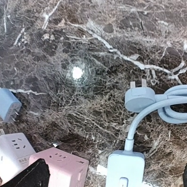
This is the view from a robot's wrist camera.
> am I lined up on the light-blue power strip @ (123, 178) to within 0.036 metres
no
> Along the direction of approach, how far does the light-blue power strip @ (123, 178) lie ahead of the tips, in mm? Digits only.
46
